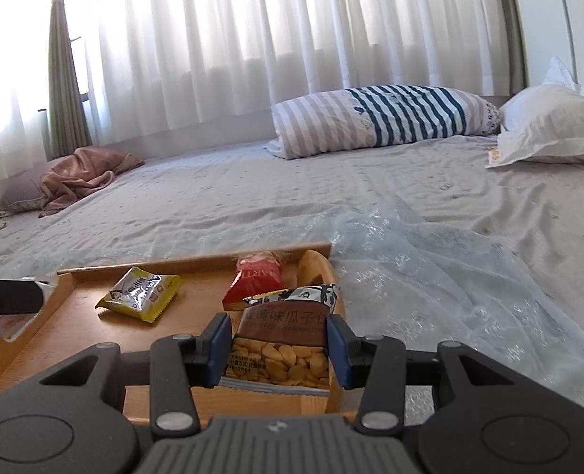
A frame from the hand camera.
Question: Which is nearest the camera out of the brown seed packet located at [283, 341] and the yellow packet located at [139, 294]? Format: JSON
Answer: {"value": "brown seed packet"}

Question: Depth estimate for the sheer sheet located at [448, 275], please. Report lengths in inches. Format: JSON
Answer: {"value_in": 12.9}

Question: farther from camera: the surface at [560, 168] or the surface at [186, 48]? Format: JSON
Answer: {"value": "surface at [186, 48]"}

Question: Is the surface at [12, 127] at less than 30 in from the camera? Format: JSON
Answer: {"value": false}

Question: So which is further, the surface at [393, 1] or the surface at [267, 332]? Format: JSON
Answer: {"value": "surface at [393, 1]"}

